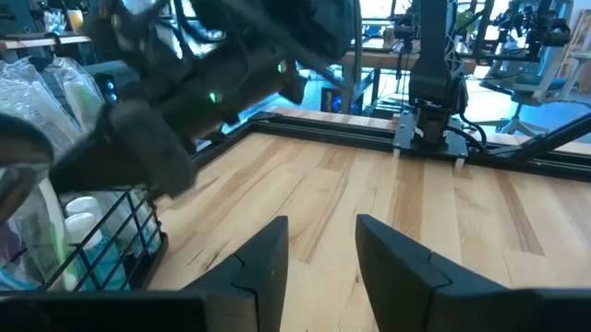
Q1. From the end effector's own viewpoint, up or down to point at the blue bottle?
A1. down

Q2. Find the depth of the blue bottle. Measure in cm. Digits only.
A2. 22.3

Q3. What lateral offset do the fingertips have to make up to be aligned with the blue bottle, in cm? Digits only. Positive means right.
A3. -17.4

